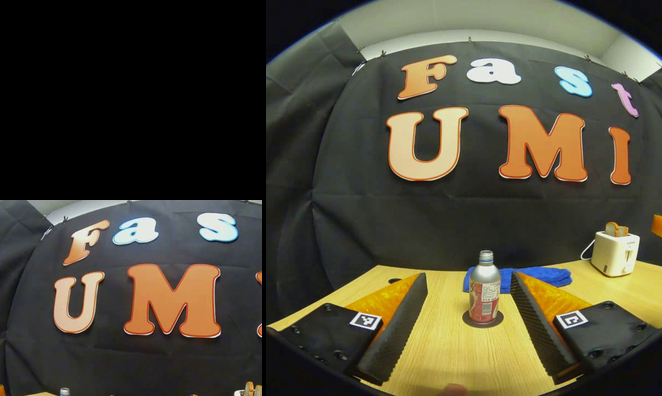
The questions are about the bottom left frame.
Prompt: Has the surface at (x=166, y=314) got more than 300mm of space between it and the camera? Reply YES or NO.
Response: YES

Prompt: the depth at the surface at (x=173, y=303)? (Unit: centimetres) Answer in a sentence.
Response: The camera sees the surface at (x=173, y=303) at a depth of 62.6cm.

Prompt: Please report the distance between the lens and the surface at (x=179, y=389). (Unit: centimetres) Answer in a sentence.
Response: Seen from the camera, the surface at (x=179, y=389) lies at a depth of 53.0cm.

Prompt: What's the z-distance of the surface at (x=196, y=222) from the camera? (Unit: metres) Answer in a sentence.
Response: The range from the camera to the surface at (x=196, y=222) is 0.753m.

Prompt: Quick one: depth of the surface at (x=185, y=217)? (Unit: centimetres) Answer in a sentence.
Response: The surface at (x=185, y=217) has a depth from the camera of 79.8cm.

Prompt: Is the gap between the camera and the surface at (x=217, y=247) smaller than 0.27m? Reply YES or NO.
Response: NO

